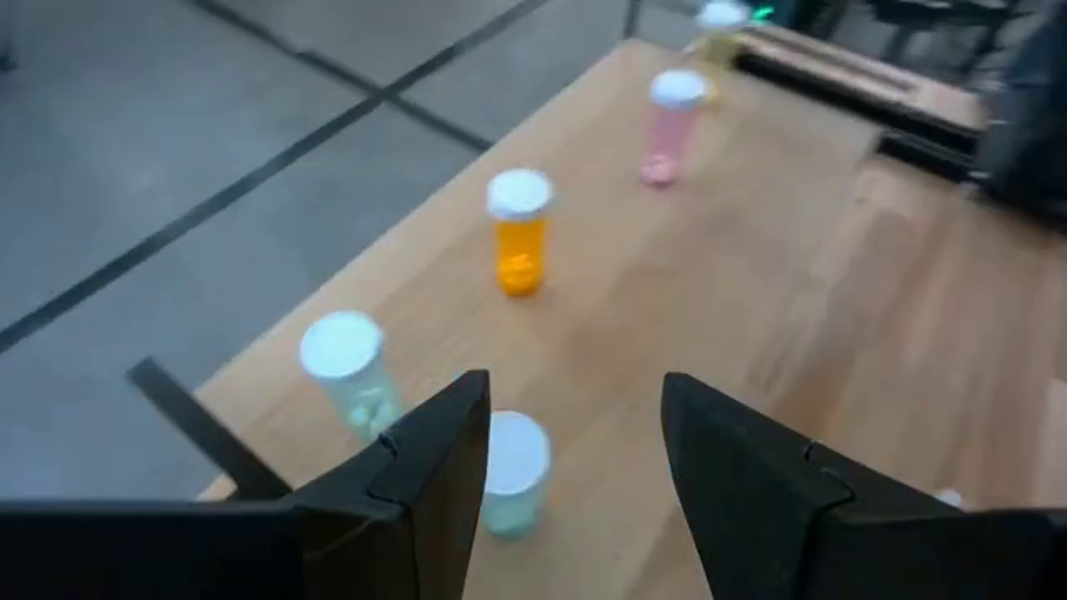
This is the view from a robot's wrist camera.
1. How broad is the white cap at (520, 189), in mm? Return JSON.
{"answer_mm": 27}
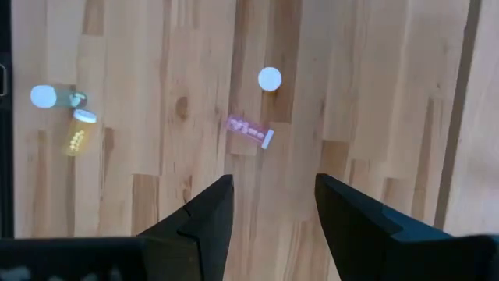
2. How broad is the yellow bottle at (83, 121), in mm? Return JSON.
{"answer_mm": 31}
